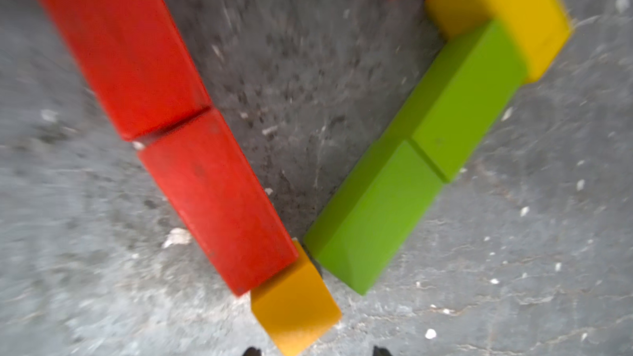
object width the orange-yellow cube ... 0.029 meters
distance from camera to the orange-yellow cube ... 0.107 meters
